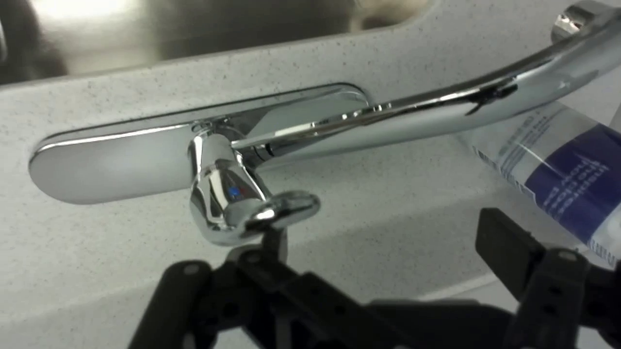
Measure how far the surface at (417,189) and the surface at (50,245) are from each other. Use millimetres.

347 millimetres

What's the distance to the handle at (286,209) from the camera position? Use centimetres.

16 centimetres

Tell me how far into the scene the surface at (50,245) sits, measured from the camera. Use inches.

11 inches

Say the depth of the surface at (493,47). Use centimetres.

31 centimetres

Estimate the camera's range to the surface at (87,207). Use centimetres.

28 centimetres

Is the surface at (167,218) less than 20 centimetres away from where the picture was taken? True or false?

false

